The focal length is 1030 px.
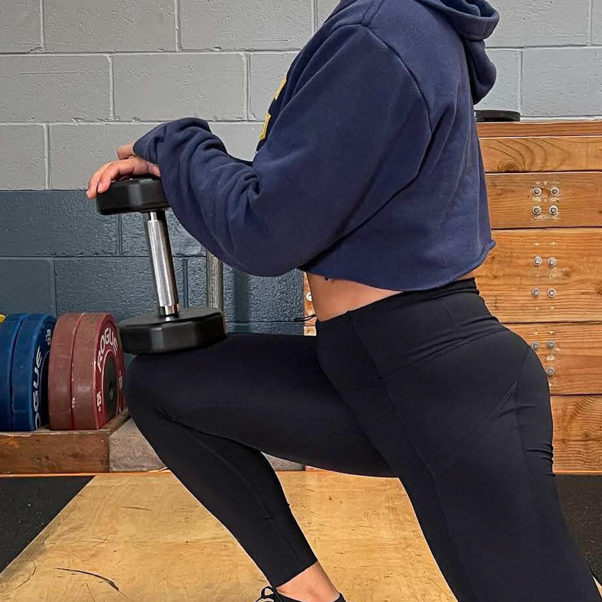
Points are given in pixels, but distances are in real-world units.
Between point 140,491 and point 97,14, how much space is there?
1711 millimetres

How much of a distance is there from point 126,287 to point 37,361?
53 centimetres

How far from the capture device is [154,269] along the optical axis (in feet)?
5.23

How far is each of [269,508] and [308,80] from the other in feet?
2.24

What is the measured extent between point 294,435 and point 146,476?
5.44 ft

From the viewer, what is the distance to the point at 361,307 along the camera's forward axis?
4.71 feet

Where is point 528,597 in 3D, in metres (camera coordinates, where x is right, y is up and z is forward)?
(0.29, -0.38, 1.33)

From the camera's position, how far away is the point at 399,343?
141cm

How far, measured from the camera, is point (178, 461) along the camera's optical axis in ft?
5.36

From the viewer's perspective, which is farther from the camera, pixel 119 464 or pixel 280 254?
pixel 119 464

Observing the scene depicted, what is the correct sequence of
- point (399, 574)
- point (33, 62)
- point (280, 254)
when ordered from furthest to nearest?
point (33, 62) → point (399, 574) → point (280, 254)

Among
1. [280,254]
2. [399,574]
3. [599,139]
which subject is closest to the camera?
[280,254]

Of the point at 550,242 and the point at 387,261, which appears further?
the point at 550,242

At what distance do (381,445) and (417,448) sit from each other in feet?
0.23

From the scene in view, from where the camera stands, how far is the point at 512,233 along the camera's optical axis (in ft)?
10.2

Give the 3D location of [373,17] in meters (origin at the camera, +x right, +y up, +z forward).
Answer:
(0.09, 0.37, 1.32)

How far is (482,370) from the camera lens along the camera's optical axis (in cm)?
140

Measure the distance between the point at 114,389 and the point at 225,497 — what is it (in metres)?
1.85

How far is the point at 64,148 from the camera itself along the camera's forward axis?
3.65 meters

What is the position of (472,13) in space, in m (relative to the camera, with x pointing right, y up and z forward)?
(0.24, 0.40, 1.43)

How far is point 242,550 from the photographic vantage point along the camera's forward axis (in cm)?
239

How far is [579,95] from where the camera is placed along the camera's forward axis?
3.57 meters
